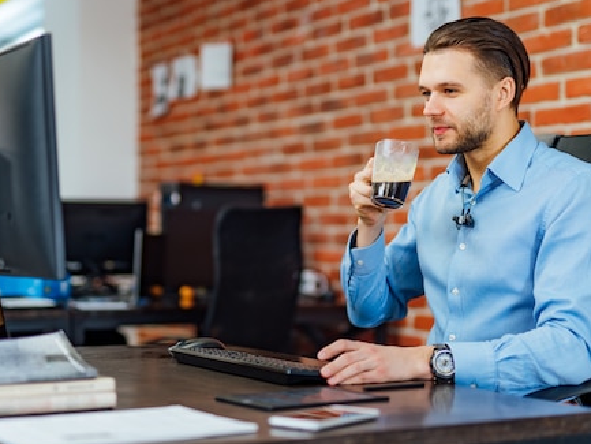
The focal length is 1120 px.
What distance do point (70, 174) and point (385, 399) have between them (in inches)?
210

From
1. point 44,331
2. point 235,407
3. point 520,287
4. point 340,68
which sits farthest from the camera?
point 340,68

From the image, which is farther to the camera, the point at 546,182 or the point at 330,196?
the point at 330,196

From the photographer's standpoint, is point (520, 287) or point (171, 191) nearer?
point (520, 287)

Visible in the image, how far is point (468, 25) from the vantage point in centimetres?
219

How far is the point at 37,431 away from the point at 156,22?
205 inches

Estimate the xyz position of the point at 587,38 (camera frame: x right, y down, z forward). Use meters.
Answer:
(0.85, -0.53, 3.28)

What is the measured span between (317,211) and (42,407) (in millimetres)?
3307

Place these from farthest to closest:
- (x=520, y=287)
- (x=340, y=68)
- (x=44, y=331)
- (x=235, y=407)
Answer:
(x=340, y=68), (x=44, y=331), (x=520, y=287), (x=235, y=407)

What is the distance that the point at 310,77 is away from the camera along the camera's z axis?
4735 millimetres

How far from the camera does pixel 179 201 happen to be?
4.66 metres

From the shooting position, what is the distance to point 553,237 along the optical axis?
198 cm

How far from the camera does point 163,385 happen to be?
166 cm

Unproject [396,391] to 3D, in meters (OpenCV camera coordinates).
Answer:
(0.15, 0.25, 1.62)

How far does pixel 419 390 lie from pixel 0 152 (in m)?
0.73

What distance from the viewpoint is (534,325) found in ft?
6.74

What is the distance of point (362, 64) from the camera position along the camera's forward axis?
4.37 metres

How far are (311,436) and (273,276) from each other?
8.46 feet

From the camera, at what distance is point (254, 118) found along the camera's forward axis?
5172 millimetres

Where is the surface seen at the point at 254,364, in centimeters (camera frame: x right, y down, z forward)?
(-6, 22, 174)

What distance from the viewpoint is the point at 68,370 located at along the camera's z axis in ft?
4.83

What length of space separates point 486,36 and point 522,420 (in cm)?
100
